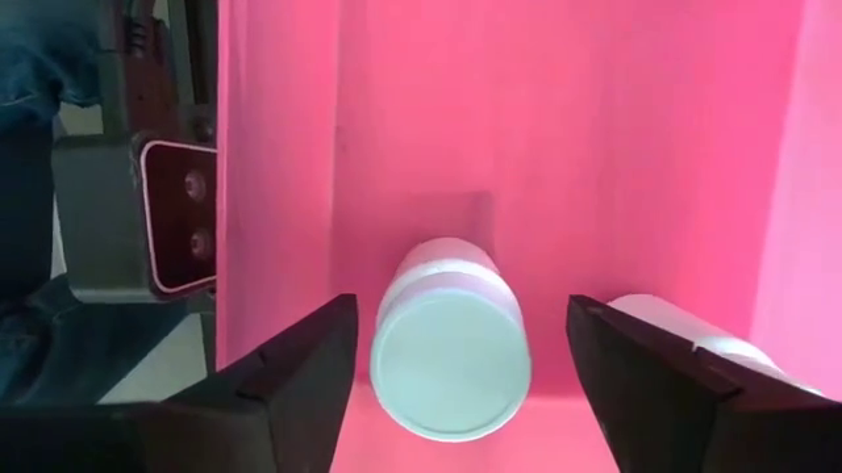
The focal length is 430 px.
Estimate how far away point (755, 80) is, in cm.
15.4
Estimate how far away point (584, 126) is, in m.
0.157
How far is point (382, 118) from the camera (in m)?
0.158
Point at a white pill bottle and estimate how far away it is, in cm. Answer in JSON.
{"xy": [450, 344], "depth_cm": 9.7}
